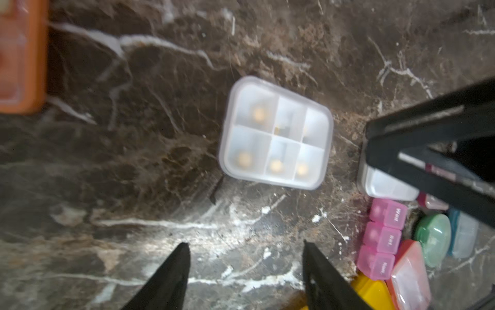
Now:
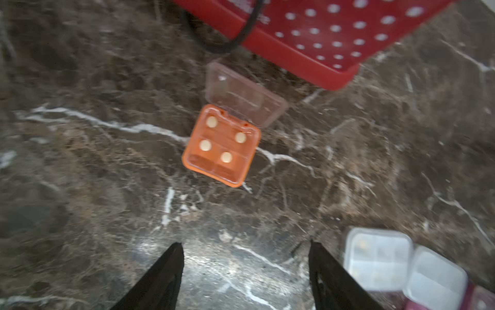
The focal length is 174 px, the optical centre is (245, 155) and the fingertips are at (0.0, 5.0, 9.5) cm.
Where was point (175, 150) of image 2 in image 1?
out of view
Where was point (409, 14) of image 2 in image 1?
out of view
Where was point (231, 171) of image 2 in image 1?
[8, 84]
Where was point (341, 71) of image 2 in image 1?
out of view
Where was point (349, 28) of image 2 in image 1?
out of view
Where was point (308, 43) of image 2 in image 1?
out of view
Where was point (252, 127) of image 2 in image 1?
out of view
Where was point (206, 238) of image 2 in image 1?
[23, 232]
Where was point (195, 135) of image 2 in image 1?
out of view
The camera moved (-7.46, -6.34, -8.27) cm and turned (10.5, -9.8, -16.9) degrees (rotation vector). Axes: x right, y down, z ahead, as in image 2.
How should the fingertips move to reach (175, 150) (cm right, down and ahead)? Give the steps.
Same point in image 1: out of view, so can't triangulate
Depth by eye: about 19.1 cm
Right of the camera: about -7.6 cm
Down from the camera: about -0.4 cm
Offset = (right, down, depth) - fingertips = (-7.6, -0.4, 19.1) - (0.0, 5.0, 9.5) = (-7.6, -5.4, 9.6) cm
Is that point where the fingertips would close? no
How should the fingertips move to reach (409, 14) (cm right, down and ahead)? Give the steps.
Same point in image 1: out of view, so can't triangulate
Depth by eye: about 11.5 cm
Right of the camera: about 10.9 cm
Down from the camera: about -8.7 cm
Offset = (right, down, depth) - fingertips = (10.9, -8.7, 11.5) - (0.0, 5.0, 9.5) = (10.9, -13.7, 2.0) cm
Is that point where the fingertips would close? no
